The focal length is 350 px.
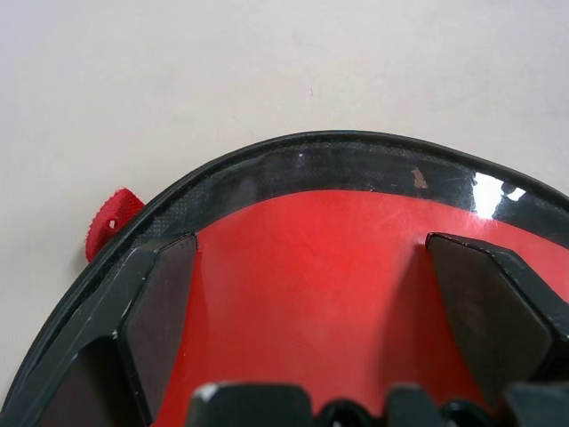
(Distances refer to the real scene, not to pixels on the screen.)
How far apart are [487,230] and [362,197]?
4.0 centimetres

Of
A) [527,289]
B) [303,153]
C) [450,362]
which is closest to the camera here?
[527,289]

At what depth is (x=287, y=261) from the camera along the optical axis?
4.10 inches

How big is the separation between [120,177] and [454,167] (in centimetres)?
11.9

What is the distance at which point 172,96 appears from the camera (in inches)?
6.08

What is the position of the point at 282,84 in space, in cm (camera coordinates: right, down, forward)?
(-0.1, -6.0, 16.1)

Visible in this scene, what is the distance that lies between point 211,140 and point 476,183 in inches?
3.90

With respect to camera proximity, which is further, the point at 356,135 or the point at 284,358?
the point at 356,135

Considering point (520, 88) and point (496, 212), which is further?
point (520, 88)

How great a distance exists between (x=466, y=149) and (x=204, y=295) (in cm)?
11.8

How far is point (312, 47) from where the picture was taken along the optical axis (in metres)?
0.17

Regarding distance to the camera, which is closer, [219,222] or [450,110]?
[219,222]

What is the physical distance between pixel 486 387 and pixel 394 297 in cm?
3.1

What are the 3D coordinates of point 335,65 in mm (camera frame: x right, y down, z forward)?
(25, -73, 169)

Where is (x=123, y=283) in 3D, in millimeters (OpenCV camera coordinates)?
(-30, 13, 66)

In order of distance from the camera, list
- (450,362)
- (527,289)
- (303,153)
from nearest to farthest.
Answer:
(527,289)
(450,362)
(303,153)

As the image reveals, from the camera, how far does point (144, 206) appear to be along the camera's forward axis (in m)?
0.11

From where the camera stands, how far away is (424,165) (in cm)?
12.1

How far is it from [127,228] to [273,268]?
46mm

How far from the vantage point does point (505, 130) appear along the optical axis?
0.15 metres

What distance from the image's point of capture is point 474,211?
0.11 m

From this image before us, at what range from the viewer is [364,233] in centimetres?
10.9

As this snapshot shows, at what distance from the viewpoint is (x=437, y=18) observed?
0.603 feet
